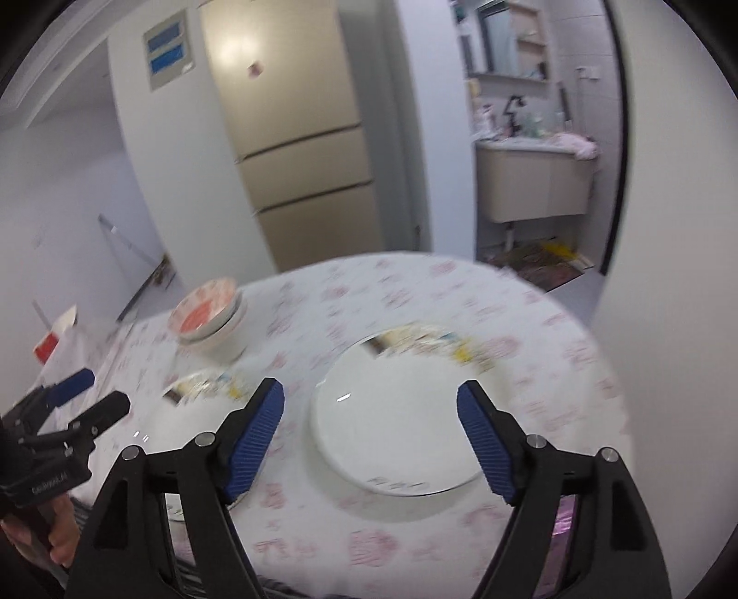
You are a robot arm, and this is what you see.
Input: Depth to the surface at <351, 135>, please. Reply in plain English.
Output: 958 mm, roughly.
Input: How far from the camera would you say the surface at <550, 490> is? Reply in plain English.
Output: Roughly 50 mm.
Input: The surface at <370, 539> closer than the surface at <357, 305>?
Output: yep
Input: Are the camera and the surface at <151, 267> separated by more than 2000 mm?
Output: yep
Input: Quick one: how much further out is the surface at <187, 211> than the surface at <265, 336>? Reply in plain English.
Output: My estimate is 1065 mm.
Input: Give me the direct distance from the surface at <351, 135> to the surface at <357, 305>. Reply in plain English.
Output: About 840 mm.
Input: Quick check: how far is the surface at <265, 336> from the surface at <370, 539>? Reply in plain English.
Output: I get 331 mm.
